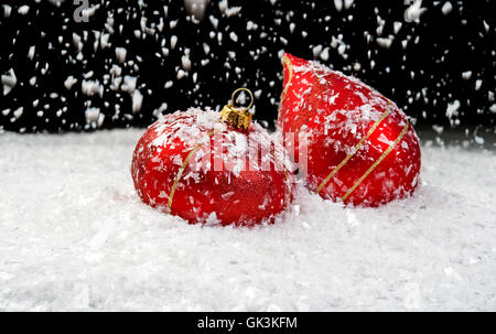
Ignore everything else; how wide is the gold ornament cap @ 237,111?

Approx. 1.6 cm.

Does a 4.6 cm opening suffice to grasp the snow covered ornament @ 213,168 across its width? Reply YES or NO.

NO.

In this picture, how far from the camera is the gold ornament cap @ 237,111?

Approx. 41.7 cm.

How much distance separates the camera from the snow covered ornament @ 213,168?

Approx. 39.7 cm.

